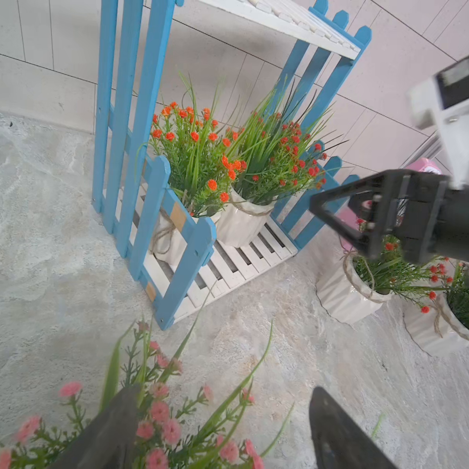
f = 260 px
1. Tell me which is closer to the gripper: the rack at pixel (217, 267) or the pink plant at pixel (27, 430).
When the rack and the pink plant at pixel (27, 430) are compared by distance to the fingertips, the closer is the pink plant.
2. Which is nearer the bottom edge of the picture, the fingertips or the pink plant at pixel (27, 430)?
The pink plant at pixel (27, 430) is nearer the bottom of the picture than the fingertips.
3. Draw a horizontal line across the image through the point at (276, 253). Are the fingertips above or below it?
The fingertips appear below the point at (276, 253) in the image.
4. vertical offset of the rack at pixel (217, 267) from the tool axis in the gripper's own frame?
In the gripper's frame, the vertical correction needed to align with the rack at pixel (217, 267) is 0.115 m down.
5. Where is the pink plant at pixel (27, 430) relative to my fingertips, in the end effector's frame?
The hand-frame displacement from the fingertips to the pink plant at pixel (27, 430) is 0.092 m to the left, 0.039 m down and 0.009 m forward.
